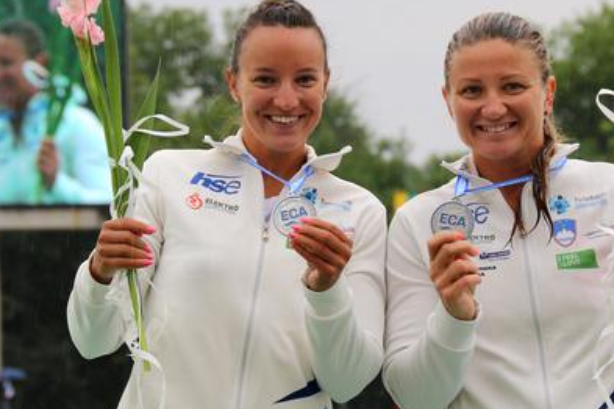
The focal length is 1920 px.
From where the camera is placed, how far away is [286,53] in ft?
12.8

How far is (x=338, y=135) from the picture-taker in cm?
5883

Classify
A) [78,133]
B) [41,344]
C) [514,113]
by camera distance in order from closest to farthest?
1. [514,113]
2. [78,133]
3. [41,344]

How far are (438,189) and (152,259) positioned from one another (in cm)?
62

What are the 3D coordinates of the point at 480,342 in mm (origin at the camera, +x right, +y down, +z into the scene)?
(335, 267, 3702)

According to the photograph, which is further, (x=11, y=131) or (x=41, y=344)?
(x=41, y=344)

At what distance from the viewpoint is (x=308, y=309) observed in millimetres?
3684

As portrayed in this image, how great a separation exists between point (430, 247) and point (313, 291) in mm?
258

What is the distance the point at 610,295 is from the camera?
3705mm

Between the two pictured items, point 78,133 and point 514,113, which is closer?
point 514,113

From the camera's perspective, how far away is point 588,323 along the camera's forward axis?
3.70 m

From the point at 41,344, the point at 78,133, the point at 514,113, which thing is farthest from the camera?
the point at 41,344

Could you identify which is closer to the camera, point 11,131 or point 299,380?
point 299,380

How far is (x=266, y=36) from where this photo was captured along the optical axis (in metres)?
3.91

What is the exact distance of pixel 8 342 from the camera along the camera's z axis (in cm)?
4723

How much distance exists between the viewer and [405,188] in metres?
54.2

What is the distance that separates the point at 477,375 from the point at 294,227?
45 cm

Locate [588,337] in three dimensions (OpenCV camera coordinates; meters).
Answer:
(0.54, 0.26, 3.69)

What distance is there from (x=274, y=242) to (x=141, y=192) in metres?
0.30

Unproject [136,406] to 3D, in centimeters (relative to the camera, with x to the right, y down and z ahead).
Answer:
(-34, 41, 386)

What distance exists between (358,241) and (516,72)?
1.58ft

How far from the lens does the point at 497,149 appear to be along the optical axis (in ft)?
12.2

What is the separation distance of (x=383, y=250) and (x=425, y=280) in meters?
0.15
